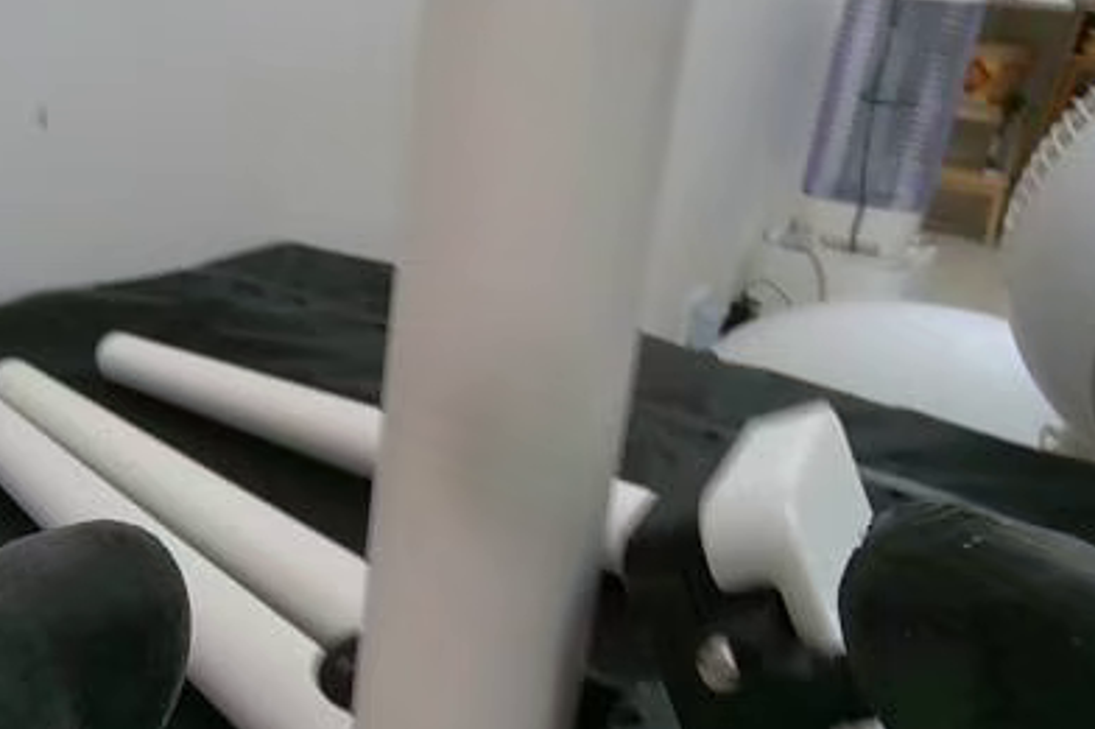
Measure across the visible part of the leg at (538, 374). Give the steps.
True size: about 3.3 cm
Edge pixels: (387, 359), (629, 384)
Size in the image = sqrt((629 - 387)^2 + (384 - 359)^2) = 243 px
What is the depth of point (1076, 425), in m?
0.673
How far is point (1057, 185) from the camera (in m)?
0.640
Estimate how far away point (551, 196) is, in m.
0.137
